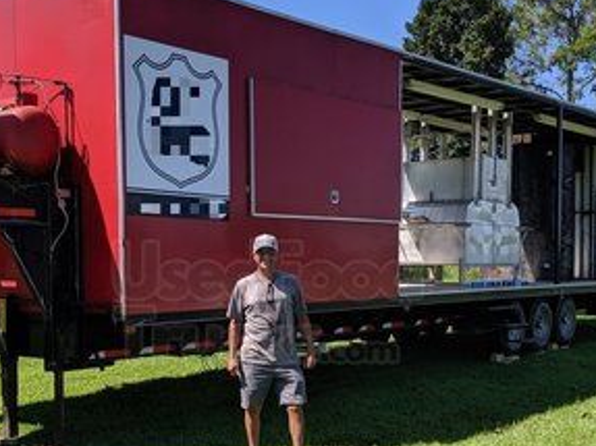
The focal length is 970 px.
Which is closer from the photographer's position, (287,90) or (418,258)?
(287,90)

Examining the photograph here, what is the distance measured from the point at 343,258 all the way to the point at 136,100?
286cm

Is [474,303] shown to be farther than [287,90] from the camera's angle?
Yes

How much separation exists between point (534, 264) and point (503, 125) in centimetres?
324

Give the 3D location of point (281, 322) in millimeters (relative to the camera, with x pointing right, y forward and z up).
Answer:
(-119, 6887, -709)

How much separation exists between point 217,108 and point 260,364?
209cm

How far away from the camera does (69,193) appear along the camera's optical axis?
281 inches

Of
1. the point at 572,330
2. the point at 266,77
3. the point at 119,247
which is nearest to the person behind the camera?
the point at 119,247

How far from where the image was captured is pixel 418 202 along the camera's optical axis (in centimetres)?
1341

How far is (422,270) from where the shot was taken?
43.5 feet

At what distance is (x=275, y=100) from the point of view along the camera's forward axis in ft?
27.1

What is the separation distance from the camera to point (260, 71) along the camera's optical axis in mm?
8135

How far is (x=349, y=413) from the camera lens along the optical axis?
28.7 ft

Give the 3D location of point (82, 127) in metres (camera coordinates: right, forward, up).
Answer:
(-1.58, 7.15, 0.69)

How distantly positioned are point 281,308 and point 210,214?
1.14 meters

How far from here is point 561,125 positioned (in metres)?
13.4

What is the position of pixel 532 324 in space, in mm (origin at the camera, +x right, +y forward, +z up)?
(3196, 13326, -1393)

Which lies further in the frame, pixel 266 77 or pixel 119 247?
pixel 266 77

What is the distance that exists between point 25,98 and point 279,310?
2.56 meters

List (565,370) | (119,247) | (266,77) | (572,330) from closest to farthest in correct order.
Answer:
(119,247), (266,77), (565,370), (572,330)

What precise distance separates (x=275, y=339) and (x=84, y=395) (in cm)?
323

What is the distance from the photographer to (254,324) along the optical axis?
272 inches

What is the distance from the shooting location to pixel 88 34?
279 inches
